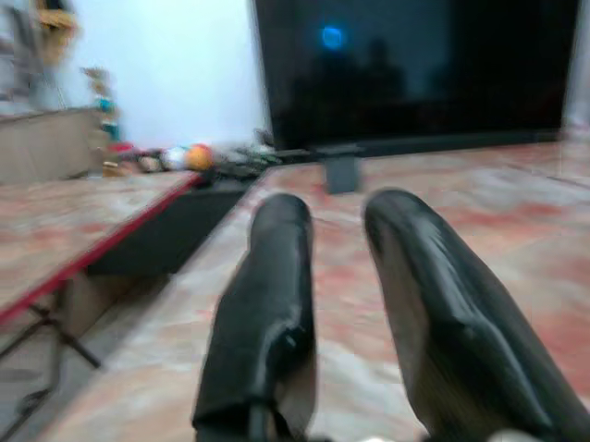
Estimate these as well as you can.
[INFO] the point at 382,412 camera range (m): 0.24
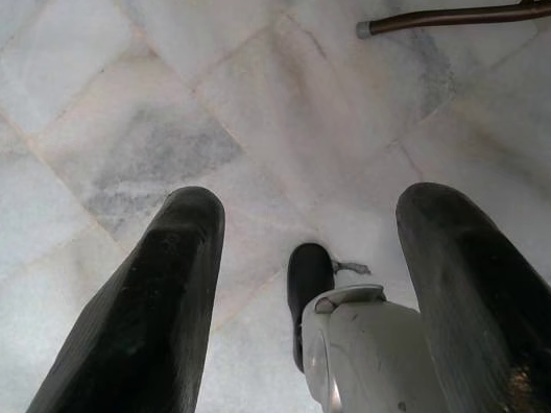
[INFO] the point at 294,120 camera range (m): 0.67
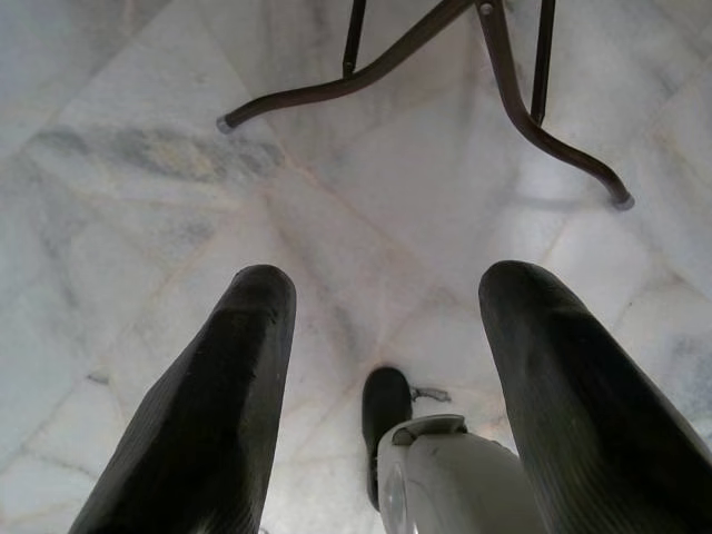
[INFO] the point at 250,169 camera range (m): 0.71
